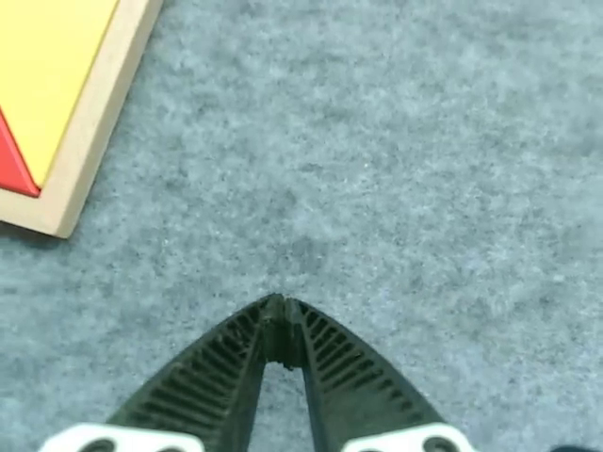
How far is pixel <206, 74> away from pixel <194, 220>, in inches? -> 2.0 inches
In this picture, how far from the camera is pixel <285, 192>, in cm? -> 14.2 centimeters
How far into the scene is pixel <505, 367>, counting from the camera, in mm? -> 134 millimeters
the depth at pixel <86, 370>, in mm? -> 132 millimeters
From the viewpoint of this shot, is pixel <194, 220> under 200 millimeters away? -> Yep
